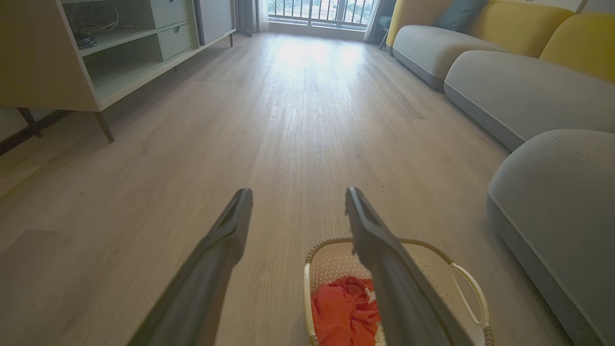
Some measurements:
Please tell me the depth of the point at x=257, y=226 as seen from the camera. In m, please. 0.686
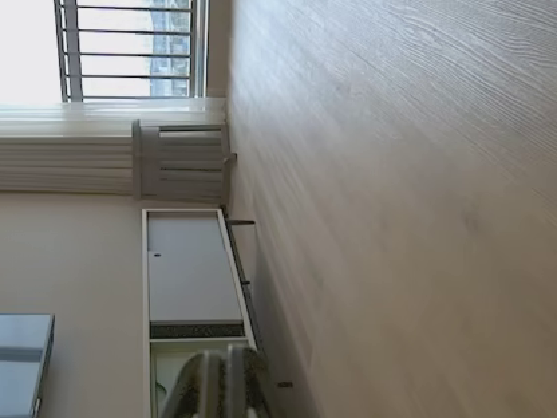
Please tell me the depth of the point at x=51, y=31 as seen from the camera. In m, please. 3.844
